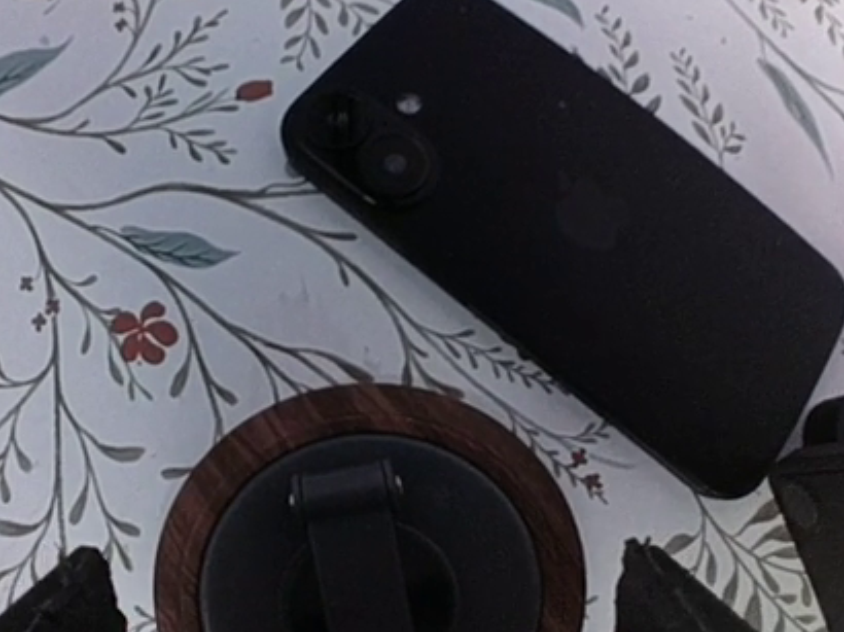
Operator: Compute the depth of the black phone @ (565, 215) in camera coordinates. (in centimetres) A rough figure will do.
Robot: The camera's distance to the black phone @ (565, 215) comes out to 16 cm.
Operator: In which direction and by how much should the end effector translate sideways to align with the black phone @ (565, 215) in centimetres? A rough figure will do.
Robot: The lateral offset of the black phone @ (565, 215) from the gripper fingertips is 5 cm right.
Operator: Find the gripper-frame vertical offset from the pointing axis to the black phone @ (565, 215). (in centimetres) A rough figure will do.
Robot: The gripper's vertical error to the black phone @ (565, 215), expressed in its own frame, is 2 cm up.
